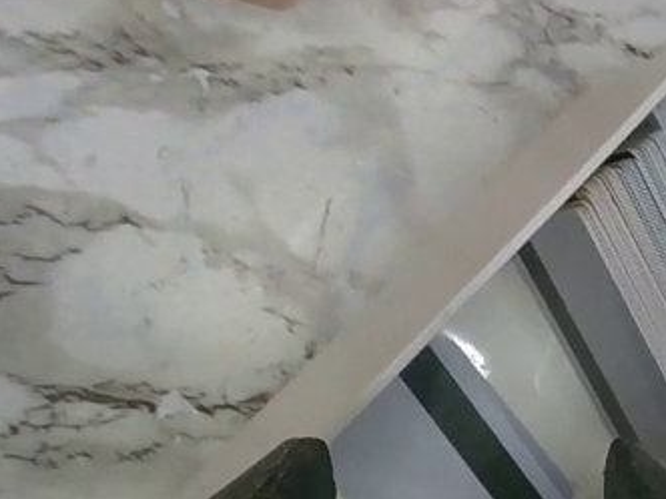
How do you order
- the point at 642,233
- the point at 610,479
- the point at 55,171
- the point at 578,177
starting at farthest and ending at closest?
the point at 55,171 > the point at 642,233 > the point at 578,177 > the point at 610,479

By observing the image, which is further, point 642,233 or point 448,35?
point 448,35

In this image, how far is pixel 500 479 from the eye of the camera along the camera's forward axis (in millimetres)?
263

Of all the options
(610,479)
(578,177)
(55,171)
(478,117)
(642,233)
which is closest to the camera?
(610,479)

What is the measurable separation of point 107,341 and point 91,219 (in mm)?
33

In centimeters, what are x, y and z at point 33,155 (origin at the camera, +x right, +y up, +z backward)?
(-7.6, 2.4, -25.0)

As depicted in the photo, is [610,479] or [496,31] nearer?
[610,479]

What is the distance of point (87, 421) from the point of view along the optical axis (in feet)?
0.818

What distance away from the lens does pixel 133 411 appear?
25.1 cm

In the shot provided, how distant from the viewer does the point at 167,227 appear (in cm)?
25.5

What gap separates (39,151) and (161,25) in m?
0.047

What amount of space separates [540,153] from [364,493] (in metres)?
0.115

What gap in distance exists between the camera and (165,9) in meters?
0.256

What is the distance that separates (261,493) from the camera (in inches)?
4.49

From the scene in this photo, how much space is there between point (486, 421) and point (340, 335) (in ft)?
0.173

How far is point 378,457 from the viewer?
0.258m

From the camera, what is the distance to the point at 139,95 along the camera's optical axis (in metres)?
0.255

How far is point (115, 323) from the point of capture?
25.1 cm

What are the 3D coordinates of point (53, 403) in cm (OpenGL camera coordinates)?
(-7.4, -4.2, -24.8)

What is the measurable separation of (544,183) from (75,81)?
127 mm

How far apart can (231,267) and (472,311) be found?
7.2 cm

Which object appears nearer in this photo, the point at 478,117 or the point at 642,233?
the point at 642,233

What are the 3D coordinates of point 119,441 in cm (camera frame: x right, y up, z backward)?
(-5.8, -5.4, -25.0)
